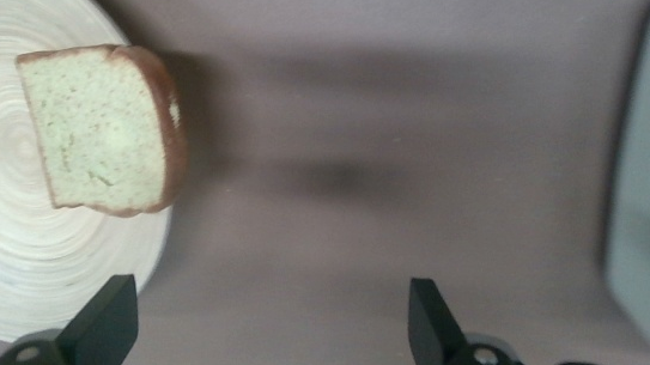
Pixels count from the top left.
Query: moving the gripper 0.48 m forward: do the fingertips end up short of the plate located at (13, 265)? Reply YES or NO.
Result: NO.
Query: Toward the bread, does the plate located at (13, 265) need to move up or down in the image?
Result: Up.
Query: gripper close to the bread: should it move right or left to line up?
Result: Left.
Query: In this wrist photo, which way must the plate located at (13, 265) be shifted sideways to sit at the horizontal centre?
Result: Right.
